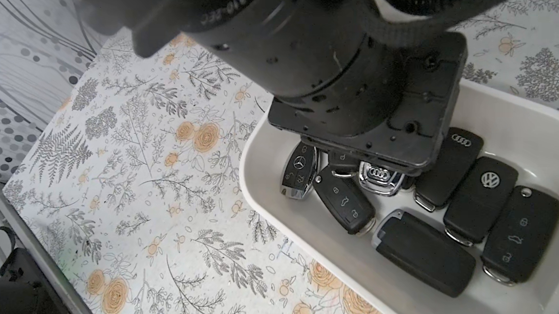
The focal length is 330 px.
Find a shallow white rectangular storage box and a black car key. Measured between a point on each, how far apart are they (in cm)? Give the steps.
Shallow white rectangular storage box: pixel (530, 134), depth ~ 23.6 cm
Black car key: pixel (523, 229), depth ~ 23.4 cm
Difference across the image ~ 6.4 cm
Depth difference = 23.6 - 23.4 = 0.2 cm
Distance = sqrt(difference across the image**2 + depth difference**2) = sqrt(6.4**2 + 0.2**2) = 6.4 cm
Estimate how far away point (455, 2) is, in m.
0.090
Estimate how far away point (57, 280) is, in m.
0.424
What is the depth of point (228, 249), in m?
0.346
